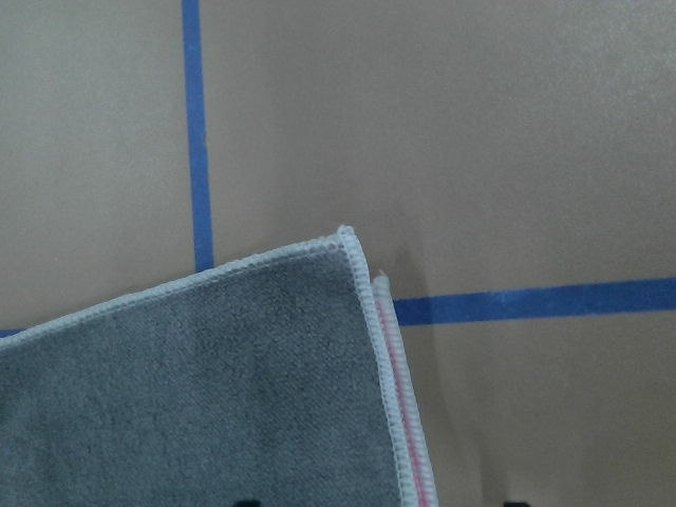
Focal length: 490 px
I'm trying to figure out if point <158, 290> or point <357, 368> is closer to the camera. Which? Point <357, 368>.
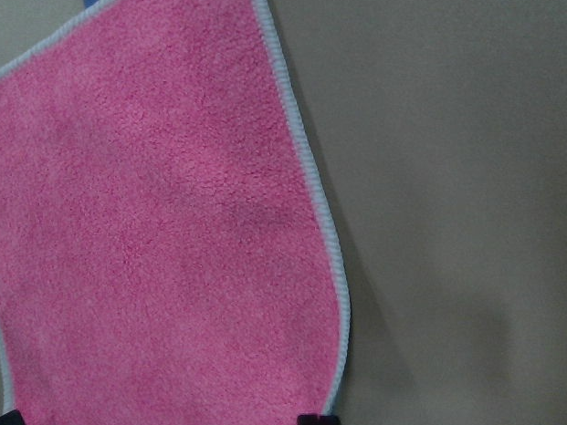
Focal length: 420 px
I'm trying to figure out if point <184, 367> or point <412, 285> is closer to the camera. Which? Point <412, 285>.
